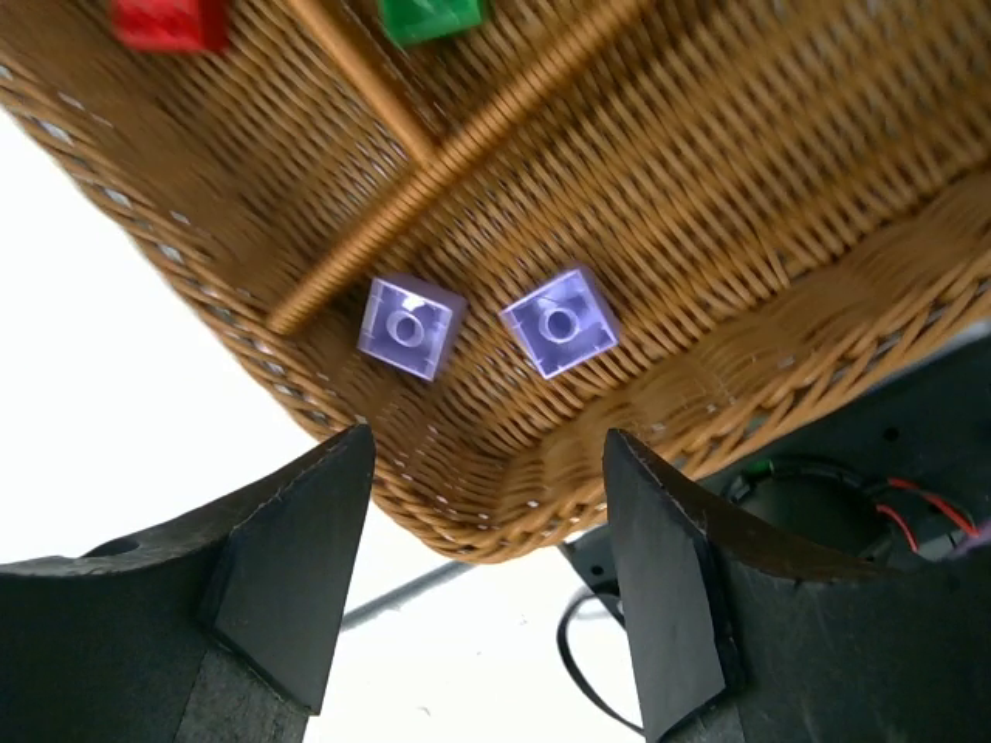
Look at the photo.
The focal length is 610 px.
Q: Suppose the image were accidentally flipped horizontally. Would the red lego located at column 146, row 23 then show up to the right or left of the purple lego located at column 562, row 324? Format: JSON
A: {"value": "right"}
Q: As the wrist camera sees it, which direction, right or left, takes the gripper away from contact with the red lego located at column 146, row 23? Format: JSON
A: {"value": "right"}
Q: To drag a selection box from the center of the red lego located at column 146, row 23 to the center of the purple lego located at column 562, row 324 in top-origin pixel coordinates, would the y displacement be negative or positive? Format: JSON
A: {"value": "positive"}
